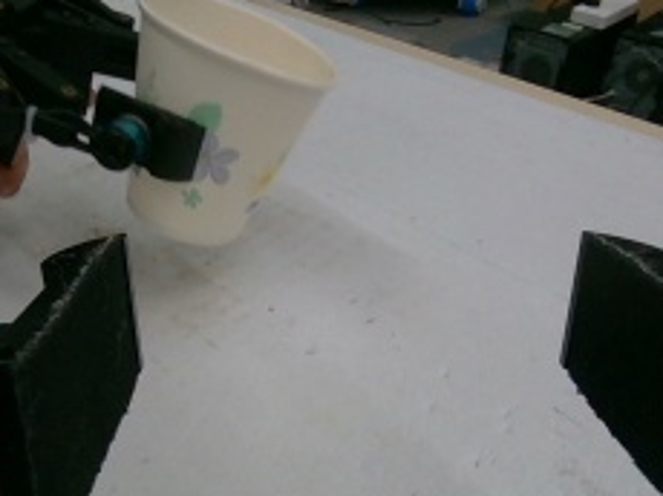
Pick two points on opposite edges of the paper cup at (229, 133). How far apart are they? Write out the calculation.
Real size ≈ 6.2 cm
Endpoints: (135, 86), (282, 160)
Size in the image = sqrt((282 - 135)^2 + (160 - 86)^2) = 165 px
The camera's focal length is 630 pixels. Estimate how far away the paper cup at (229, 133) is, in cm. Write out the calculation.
Distance = focal length * real size / size in the image = 630 * 6.2 / 165 = 23.7 cm
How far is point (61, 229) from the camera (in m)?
0.33
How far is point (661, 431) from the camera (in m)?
0.09
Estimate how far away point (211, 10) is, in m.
0.26
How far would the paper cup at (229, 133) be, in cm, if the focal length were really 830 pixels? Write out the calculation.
Distance = focal length * real size / size in the image = 830 * 6.2 / 165 = 31.2 cm
